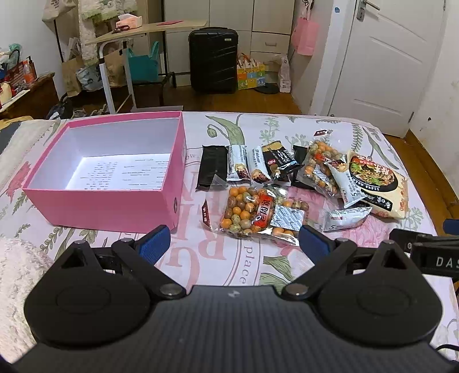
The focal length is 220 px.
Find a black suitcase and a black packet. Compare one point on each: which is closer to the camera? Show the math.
Black suitcase: pixel (212, 46), depth ≈ 132.8 cm
Black packet: pixel (214, 159), depth ≈ 43.4 cm
Depths: 43.4 < 132.8
Closer to the camera: black packet
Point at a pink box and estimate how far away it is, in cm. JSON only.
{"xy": [91, 179], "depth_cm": 39.9}
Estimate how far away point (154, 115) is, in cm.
39.2
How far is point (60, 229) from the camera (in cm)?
30.9
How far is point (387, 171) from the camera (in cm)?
37.4
